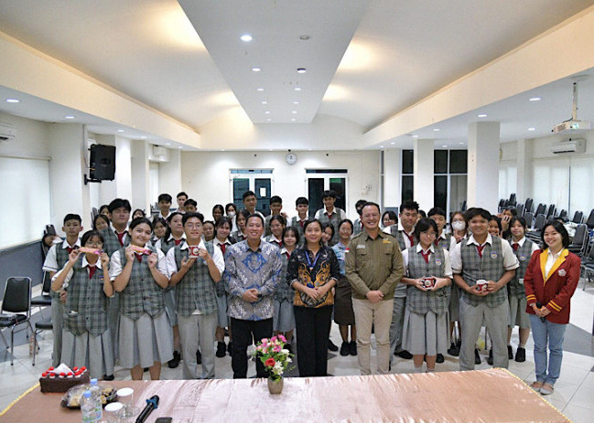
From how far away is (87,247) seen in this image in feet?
11.2

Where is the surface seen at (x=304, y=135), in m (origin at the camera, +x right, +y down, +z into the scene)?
(0.26, -2.67, 14.68)

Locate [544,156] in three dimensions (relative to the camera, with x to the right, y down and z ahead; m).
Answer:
(7.62, -1.69, 12.73)

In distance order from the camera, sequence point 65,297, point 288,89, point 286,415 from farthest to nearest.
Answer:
point 288,89 > point 65,297 > point 286,415

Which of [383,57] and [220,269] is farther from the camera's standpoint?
[383,57]

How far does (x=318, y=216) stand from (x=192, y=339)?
334cm

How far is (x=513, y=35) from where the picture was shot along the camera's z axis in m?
5.35

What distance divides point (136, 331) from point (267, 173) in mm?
12445

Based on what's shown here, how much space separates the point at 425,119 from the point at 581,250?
152 inches

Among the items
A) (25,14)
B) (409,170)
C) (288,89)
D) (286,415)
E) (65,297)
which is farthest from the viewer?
(409,170)

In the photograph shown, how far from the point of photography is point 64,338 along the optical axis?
342 centimetres

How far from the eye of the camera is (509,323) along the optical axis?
4292 mm

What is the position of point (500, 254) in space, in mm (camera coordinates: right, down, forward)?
(1854, 393, 3769)

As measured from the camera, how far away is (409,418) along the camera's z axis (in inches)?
83.5

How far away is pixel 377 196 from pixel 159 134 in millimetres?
8448

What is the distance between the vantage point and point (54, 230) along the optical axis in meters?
7.89

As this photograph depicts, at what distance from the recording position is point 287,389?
2.45m

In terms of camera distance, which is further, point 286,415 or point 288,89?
point 288,89

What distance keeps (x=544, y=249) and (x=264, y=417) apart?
9.68 feet

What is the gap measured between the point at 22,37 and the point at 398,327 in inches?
227

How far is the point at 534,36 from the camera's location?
5.26 meters

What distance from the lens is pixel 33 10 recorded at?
15.8 feet

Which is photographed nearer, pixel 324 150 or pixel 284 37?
pixel 284 37
